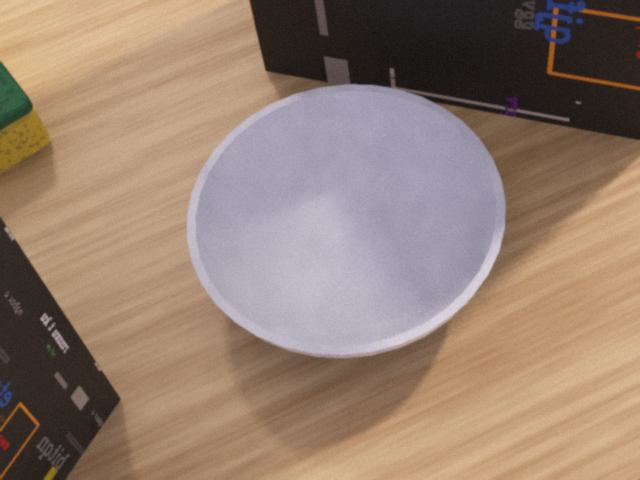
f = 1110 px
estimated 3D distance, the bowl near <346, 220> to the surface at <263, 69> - 84mm
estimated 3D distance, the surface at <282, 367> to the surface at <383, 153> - 88mm
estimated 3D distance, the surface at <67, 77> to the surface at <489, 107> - 173mm
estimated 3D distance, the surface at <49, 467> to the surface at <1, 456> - 30mm
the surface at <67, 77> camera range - 457mm
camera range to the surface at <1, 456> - 324mm
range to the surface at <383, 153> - 406mm
